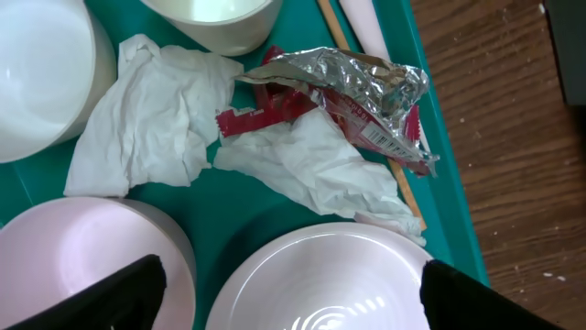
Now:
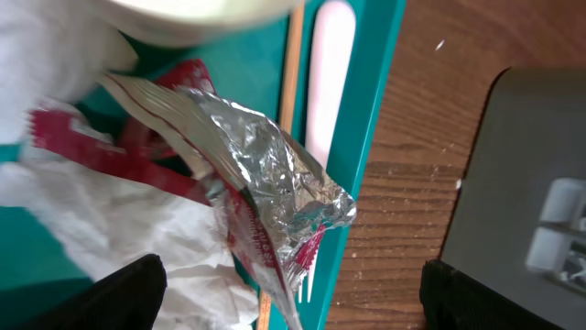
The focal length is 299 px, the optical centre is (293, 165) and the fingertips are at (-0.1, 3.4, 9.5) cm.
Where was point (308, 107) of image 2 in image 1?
[353, 29]
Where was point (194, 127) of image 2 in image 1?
[287, 71]
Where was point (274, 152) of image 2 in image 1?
[343, 68]
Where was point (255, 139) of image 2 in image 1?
[327, 66]
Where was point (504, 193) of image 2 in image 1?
out of view
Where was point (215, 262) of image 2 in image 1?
[346, 155]
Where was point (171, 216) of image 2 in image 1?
[305, 137]
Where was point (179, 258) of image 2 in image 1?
[321, 158]
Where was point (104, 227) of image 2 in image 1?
[275, 160]
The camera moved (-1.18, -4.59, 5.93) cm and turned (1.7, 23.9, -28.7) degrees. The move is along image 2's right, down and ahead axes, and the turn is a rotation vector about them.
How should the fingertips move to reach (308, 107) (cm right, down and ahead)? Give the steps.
Match in image 1: (353, 29)
Lens distortion: small
Corrected for the turn = (353, 29) rotated by (-1.7, -23.9, 28.7) degrees = (285, 57)
Shift in y = 57 - 107 = -50 px
Pixels from centre = 57 - 165 = -108 px
Depth = (focal length × move down - pixels from centre × move ahead) / shift = (299 × (-4.59) - (-108) × 5.93) / (-50) = (-1372.41 - (-640.44)) / (-50) = -731.97 / (-50) = 14.6 cm
Right of the camera = (x - centre x) × depth / focal length = (308 - 293) × 14.6 / 299 = 0.7 cm
Down from the camera = (y - centre y) × depth / focal length = (107 - 165) × 14.6 / 299 = -2.8 cm
From the fingertips = (right, down, depth) - fingertips = (0.7, -2.8, 14.6) - (-0.1, 3.4, 9.5) = (0.8, -6.2, 5.1) cm
Is that point where the fingertips would close? no
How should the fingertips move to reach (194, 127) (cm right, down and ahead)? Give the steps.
Match in image 1: (287, 71)
Lens distortion: small
Corrected for the turn = (287, 71) rotated by (-1.7, -23.9, 28.7) degrees = (209, 52)
Shift in y = 52 - 127 = -75 px
Pixels from centre = 52 - 165 = -113 px
Depth = (focal length × move down - pixels from centre × move ahead) / shift = (299 × (-4.59) - (-113) × 5.93) / (-75) = (-1372.41 - (-670.09)) / (-75) = -702.32 / (-75) = 9.4 cm
Right of the camera = (x - centre x) × depth / focal length = (194 - 293) × 9.4 / 299 = -3.1 cm
Down from the camera = (y - centre y) × depth / focal length = (127 - 165) × 9.4 / 299 = -1.2 cm
From the fingertips = (right, down, depth) - fingertips = (-3.1, -1.2, 9.4) - (-0.1, 3.4, 9.5) = (-3.0, -4.6, -0.1) cm
Is that point where the fingertips would close? no
